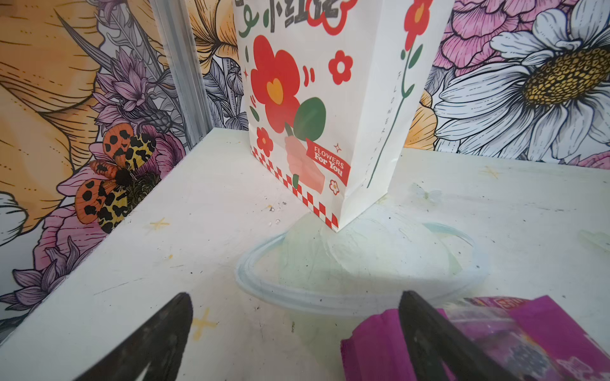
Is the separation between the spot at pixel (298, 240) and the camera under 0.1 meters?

Nope.

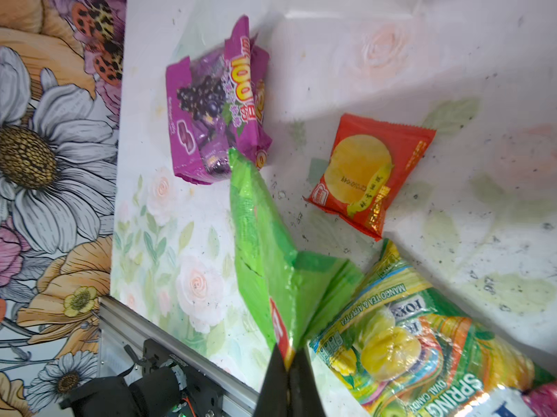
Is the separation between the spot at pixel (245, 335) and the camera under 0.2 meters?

Nope.

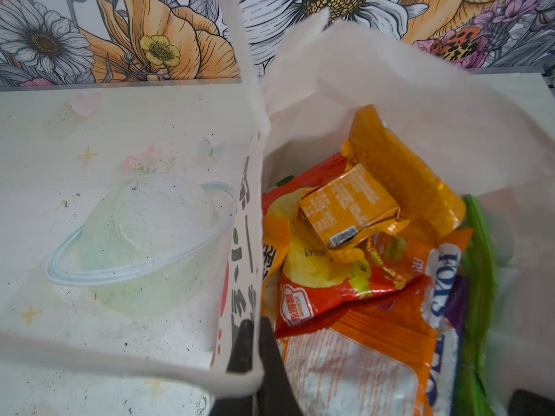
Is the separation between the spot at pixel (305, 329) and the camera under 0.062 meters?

Nope.

